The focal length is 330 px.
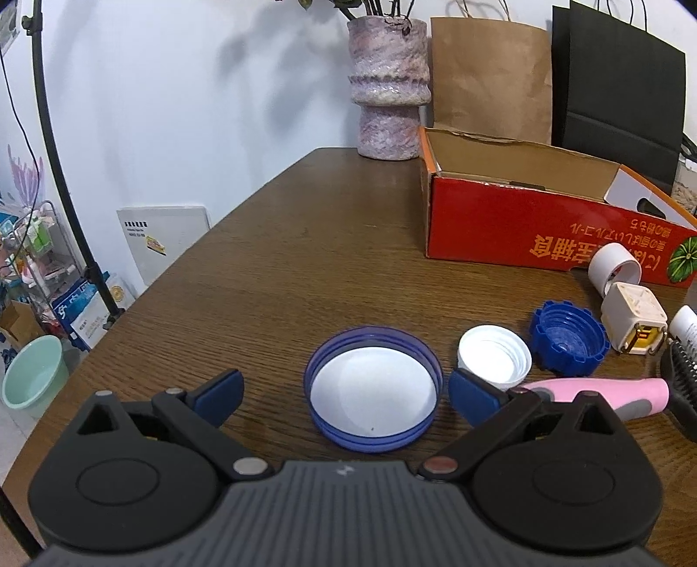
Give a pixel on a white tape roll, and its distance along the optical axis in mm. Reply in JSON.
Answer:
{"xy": [614, 268], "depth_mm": 186}

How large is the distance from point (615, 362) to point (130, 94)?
108.2 cm

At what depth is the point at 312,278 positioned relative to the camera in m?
0.25

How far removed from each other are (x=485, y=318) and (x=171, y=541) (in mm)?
208

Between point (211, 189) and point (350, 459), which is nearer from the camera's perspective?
point (350, 459)

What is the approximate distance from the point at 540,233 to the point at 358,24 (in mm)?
401

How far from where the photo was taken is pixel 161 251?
0.93 meters

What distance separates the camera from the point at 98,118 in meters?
0.69

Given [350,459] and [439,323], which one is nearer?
[350,459]

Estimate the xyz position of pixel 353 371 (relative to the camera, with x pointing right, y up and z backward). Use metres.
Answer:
(0.003, -0.042, -0.167)

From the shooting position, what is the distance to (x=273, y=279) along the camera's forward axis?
249mm

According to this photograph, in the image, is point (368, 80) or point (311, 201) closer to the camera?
point (311, 201)

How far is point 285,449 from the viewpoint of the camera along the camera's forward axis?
14.0cm

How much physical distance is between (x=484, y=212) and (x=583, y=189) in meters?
0.32

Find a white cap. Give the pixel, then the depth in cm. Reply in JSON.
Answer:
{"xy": [495, 362], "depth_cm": 15.3}

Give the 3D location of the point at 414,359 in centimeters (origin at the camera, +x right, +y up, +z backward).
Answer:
(3.5, -3.6, -16.7)

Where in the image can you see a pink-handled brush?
[610,393]

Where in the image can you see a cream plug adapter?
[634, 321]

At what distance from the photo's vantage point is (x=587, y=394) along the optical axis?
0.268 ft

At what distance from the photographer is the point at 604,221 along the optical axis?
0.656 ft

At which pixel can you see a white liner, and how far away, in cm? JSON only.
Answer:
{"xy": [373, 388], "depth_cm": 15.7}

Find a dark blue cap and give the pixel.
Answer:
[569,343]

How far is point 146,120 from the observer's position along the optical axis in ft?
2.19
